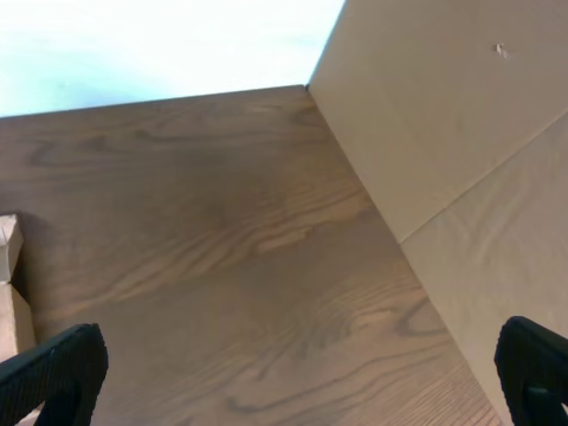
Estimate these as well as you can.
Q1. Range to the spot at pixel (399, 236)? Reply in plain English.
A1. It's 735mm away.

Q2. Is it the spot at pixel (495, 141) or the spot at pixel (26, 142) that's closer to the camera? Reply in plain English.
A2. The spot at pixel (495, 141) sits closer.

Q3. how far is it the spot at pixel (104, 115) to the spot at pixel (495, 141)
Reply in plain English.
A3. About 635mm apart.

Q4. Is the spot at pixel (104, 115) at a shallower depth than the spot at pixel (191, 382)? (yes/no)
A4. No

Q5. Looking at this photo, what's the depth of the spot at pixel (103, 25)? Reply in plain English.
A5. Close to 564mm.

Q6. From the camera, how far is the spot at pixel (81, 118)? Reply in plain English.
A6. Looks like 668mm.

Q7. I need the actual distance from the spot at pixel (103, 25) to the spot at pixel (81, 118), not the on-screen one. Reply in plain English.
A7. They're about 176mm apart.

